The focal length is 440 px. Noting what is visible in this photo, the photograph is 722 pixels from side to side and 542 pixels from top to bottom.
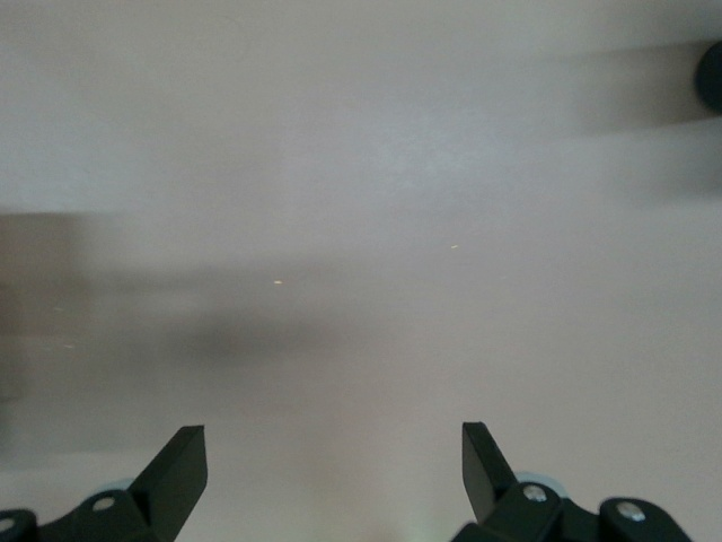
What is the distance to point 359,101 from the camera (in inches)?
22.25

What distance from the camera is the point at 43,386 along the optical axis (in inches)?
24.82

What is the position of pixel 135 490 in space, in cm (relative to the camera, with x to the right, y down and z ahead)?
(-5.9, 5.7, 11.3)

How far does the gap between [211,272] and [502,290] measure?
40.3 cm

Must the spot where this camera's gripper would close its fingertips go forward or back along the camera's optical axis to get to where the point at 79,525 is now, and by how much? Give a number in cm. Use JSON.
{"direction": "back", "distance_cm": 6.6}

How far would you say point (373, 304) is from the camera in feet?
1.993

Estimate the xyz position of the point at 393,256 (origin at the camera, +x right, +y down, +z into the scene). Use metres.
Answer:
(0.040, -0.022, 0.597)

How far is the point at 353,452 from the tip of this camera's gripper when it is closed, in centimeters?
52.1

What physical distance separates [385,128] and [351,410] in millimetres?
396

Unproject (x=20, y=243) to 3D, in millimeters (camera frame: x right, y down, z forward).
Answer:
(-474, -41, 597)

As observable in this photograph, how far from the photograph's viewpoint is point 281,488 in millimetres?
653

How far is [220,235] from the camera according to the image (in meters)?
0.595

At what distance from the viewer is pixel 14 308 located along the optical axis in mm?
612

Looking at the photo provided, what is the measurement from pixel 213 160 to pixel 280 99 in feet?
0.391

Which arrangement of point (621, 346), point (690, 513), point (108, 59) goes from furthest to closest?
point (690, 513) > point (621, 346) > point (108, 59)

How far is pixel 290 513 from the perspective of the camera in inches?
25.96

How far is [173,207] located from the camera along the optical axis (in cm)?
58.9

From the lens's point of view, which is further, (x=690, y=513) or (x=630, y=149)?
(x=690, y=513)

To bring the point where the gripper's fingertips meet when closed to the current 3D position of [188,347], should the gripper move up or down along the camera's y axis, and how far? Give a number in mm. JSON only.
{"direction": "down", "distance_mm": 46}

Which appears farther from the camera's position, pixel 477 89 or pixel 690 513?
pixel 690 513

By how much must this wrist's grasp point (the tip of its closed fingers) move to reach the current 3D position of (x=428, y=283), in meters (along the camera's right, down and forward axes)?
(0.099, -0.044, 0.439)

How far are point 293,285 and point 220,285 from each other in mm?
102

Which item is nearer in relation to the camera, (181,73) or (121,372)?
(181,73)

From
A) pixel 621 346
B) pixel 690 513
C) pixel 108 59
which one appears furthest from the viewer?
pixel 690 513

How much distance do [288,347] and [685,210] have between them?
57.3 cm

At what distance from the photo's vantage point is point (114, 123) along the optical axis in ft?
1.876

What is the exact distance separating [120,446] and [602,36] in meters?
0.875
